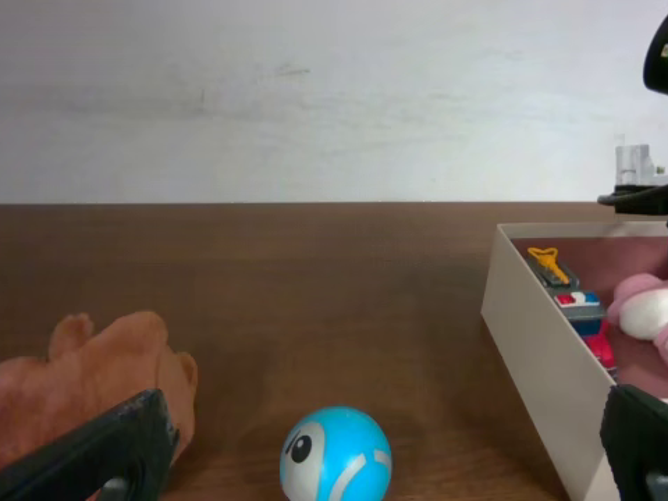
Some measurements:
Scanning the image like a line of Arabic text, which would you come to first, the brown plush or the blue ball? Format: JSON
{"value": "the blue ball"}

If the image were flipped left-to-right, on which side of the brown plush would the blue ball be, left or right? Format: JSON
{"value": "left"}

